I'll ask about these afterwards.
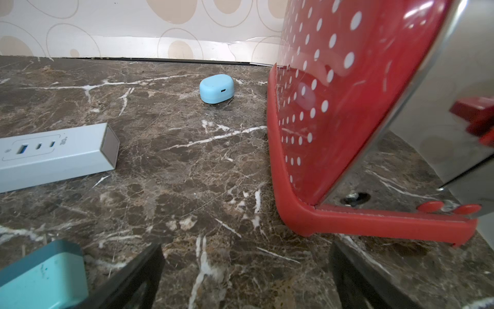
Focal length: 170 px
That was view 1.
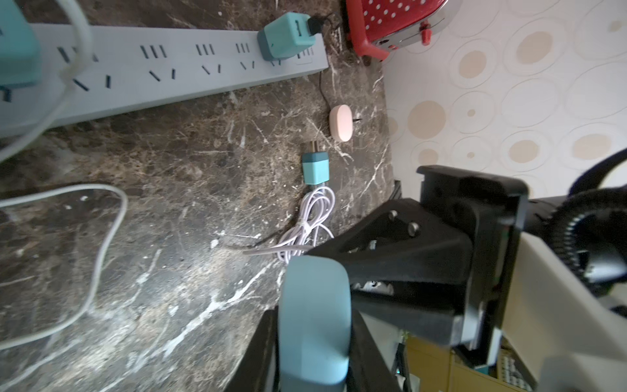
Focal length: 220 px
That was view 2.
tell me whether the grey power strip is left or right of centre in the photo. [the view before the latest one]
left
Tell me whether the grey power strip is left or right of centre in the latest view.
left
